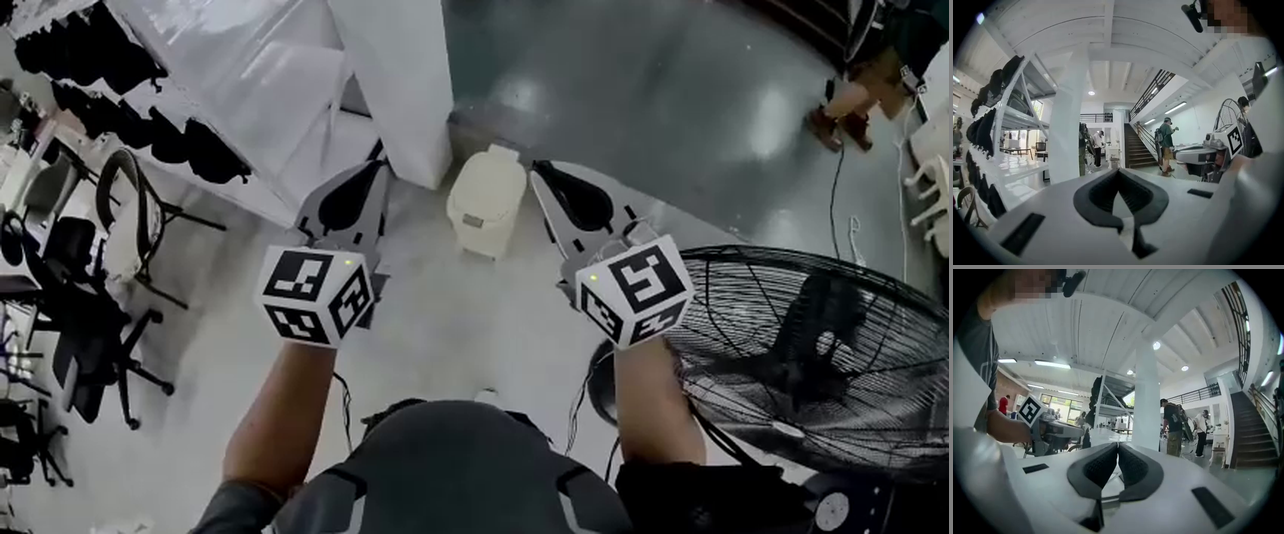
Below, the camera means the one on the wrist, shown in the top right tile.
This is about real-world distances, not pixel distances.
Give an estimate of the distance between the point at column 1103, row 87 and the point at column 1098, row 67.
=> 2.10 meters
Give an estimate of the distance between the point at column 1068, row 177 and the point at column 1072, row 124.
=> 0.48 meters
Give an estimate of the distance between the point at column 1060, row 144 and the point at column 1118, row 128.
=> 2.49 meters
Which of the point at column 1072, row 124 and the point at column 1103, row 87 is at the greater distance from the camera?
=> The point at column 1103, row 87
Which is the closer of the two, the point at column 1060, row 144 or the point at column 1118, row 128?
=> The point at column 1060, row 144
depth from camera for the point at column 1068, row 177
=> 0.53 meters
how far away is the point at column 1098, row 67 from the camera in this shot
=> 4.07 meters
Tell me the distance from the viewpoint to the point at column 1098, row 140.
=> 3.08 meters
